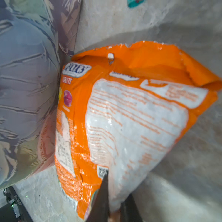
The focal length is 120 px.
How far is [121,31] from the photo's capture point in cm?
10.0

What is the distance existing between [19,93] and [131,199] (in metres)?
0.095

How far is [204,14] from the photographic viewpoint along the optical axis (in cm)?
6.7

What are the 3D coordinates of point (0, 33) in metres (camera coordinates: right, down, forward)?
(-0.061, -0.041, 0.072)

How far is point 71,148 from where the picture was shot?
0.098m

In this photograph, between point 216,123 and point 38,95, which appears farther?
point 38,95

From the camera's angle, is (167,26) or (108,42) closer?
(167,26)

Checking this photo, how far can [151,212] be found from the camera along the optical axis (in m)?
0.060

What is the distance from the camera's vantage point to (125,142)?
0.065 meters

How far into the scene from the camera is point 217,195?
2.95 inches

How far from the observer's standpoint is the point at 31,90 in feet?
0.315

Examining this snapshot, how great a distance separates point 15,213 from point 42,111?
0.432m

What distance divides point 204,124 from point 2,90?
4.96 inches

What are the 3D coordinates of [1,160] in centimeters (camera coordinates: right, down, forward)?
(-8.1, 3.4, 9.5)

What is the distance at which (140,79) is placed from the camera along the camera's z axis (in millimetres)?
65

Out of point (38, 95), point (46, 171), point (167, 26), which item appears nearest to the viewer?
point (167, 26)

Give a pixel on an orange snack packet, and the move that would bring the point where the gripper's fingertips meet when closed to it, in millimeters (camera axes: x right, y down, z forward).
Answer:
(129, 115), offset (7, -49, -30)

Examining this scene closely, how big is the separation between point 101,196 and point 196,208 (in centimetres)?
6.8
